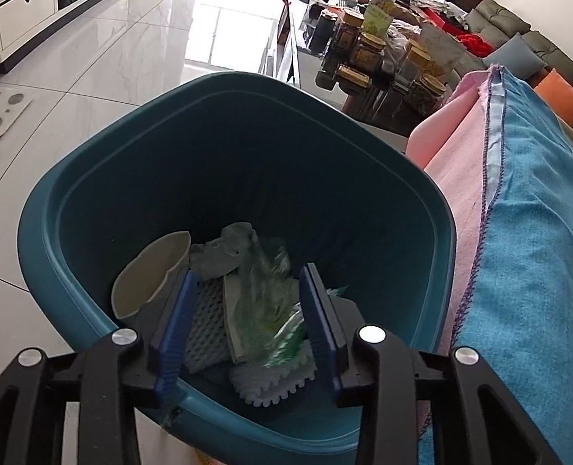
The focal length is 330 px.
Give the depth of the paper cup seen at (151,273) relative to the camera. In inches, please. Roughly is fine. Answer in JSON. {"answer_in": 9}
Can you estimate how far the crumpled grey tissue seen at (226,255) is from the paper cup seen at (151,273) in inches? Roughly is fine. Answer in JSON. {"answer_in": 3}
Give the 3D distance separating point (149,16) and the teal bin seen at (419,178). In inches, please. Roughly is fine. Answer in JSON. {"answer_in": 81}
